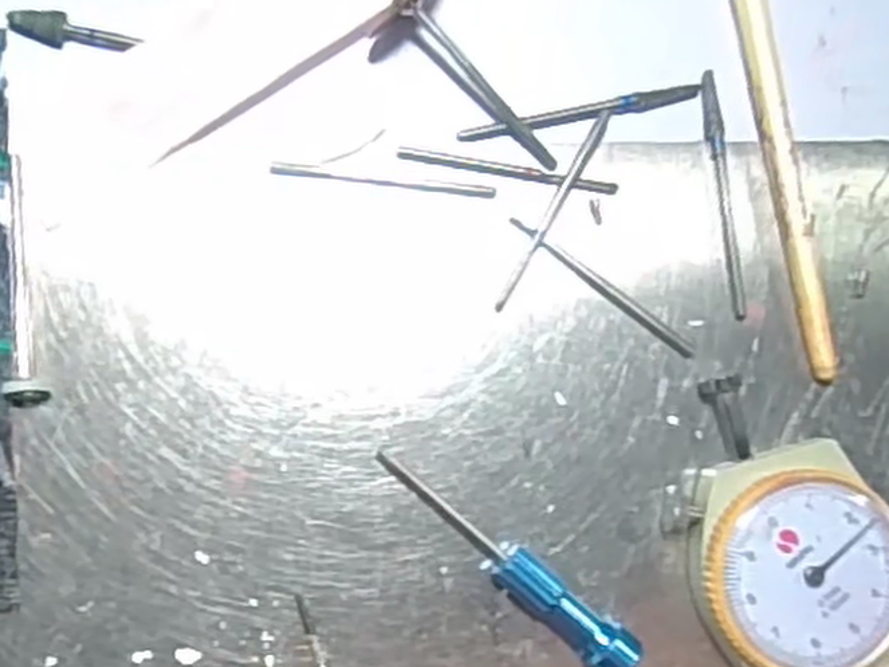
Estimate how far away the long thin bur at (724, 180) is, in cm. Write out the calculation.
Opposite edges: (705, 70), (740, 321)
Real span: about 5.0 cm
Apparent span = sqrt((740 - 705)^2 + (321 - 70)^2) = 253 px
Focal length: about 1020 px
Depth = focal length * real span / apparent span = 1020 * 5.0 / 253 = 20.2 cm
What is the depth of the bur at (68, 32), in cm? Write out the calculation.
Opposite edges: (8, 12), (124, 52)
Real span: about 2.3 cm
Apparent span = sqrt((124 - 8)^2 + (52 - 12)^2) = 123 px
Depth = focal length * real span / apparent span = 1020 * 2.3 / 123 = 19.1 cm
